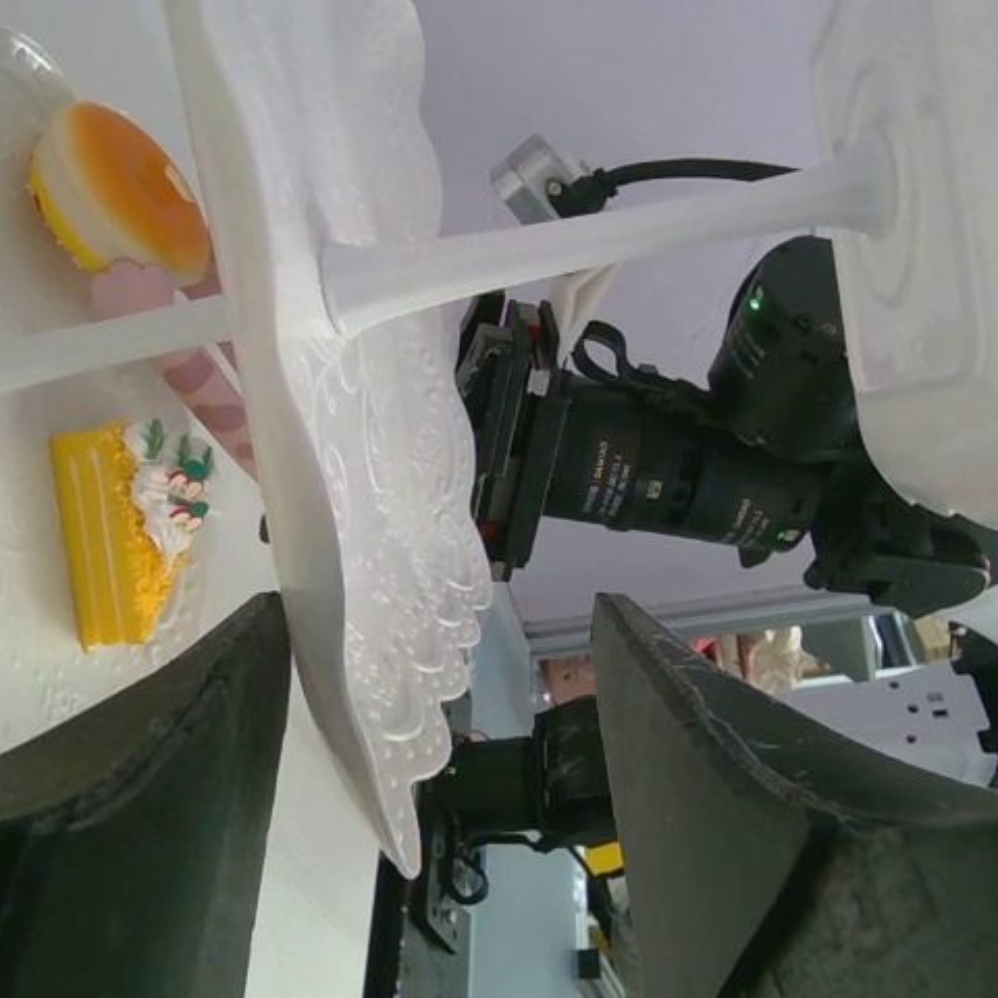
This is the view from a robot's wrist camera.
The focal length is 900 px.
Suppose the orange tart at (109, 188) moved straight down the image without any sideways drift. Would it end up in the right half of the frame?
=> no
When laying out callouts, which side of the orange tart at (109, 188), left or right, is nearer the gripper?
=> right
